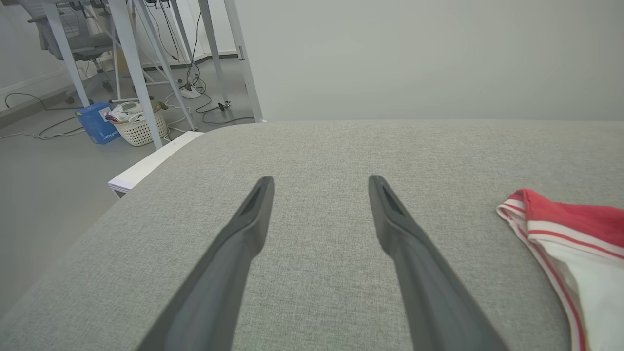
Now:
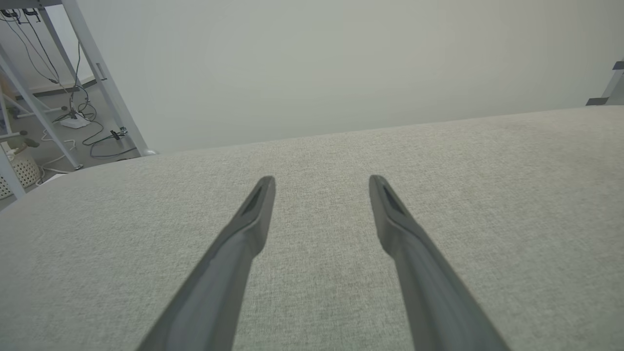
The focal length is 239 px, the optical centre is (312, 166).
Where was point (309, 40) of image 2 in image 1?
[418, 33]
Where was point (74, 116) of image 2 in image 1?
[189, 88]
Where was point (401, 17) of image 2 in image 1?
[516, 14]
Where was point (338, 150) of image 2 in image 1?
[442, 130]
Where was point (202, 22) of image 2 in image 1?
[327, 15]
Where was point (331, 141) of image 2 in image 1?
[434, 123]
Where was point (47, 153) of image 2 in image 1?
[171, 115]
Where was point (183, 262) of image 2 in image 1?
[333, 184]
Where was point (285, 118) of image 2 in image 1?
[382, 103]
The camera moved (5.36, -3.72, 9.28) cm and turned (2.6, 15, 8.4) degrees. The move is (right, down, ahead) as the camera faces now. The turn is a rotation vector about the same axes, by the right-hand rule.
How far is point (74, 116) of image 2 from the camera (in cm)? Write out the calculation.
In image 1: (189, 88)
Lens distortion: too large to triangulate
Depth by eye ≈ 154.7 cm
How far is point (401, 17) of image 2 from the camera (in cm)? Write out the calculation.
In image 1: (516, 14)
Lens distortion: too large to triangulate
Depth by eye ≈ 45.7 cm
